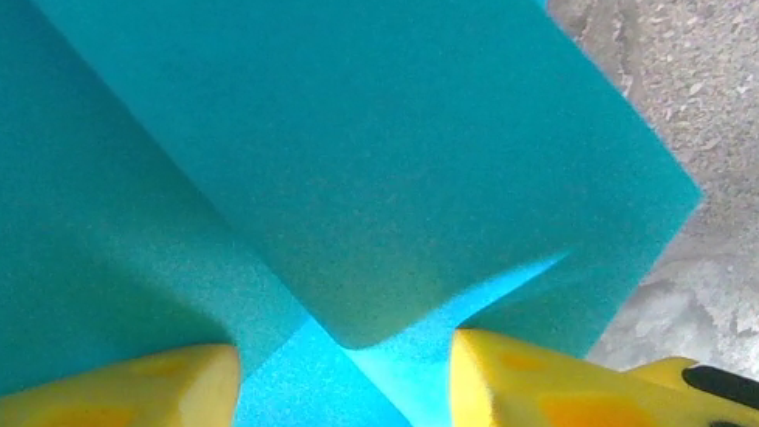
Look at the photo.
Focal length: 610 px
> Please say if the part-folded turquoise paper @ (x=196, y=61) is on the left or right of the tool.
left
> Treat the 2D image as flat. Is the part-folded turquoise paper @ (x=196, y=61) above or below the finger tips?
above
